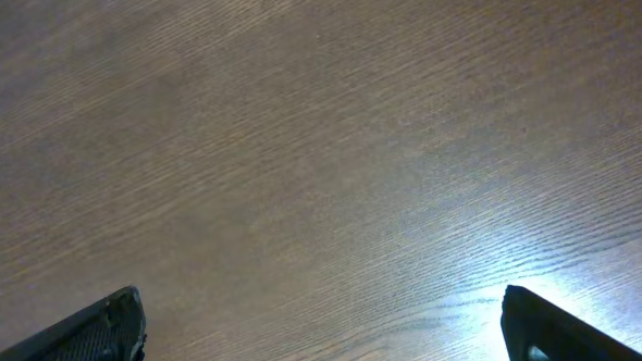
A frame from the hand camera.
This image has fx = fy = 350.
Estimate depth: the point at <26, 149>. I need it in m.

0.27 meters.

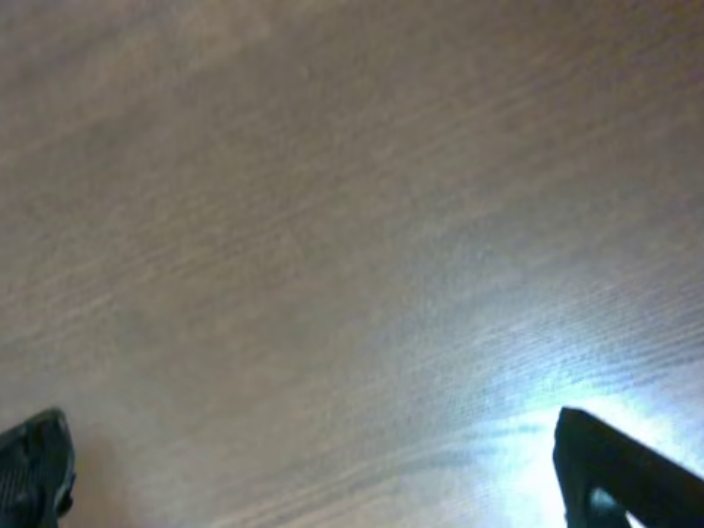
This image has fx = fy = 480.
Estimate depth: the point at <298, 28>. I need it in m.

0.26 meters.

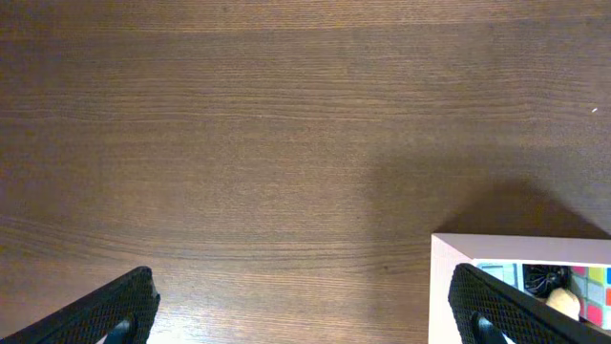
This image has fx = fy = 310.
Estimate depth: the point at <97, 151>. I need it in m.

0.38 meters.

